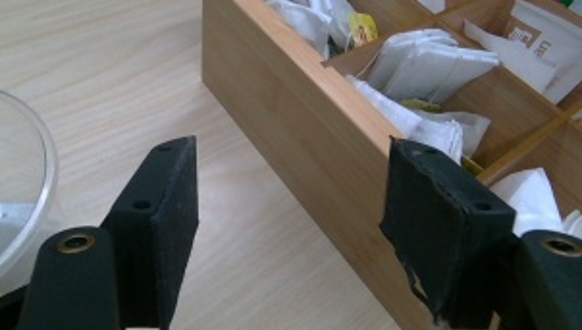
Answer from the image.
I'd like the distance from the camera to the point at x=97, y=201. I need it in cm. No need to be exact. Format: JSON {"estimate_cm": 20}
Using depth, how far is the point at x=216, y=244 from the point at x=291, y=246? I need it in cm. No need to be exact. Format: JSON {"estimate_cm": 4}
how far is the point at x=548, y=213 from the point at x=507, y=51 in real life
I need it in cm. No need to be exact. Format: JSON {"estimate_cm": 9}
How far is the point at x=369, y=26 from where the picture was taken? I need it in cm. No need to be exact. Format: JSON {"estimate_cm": 21}
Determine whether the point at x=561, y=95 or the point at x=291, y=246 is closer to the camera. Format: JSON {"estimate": "point at x=291, y=246"}
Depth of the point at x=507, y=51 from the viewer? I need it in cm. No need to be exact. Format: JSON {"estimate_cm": 21}
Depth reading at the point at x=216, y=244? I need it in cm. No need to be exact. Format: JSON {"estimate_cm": 20}
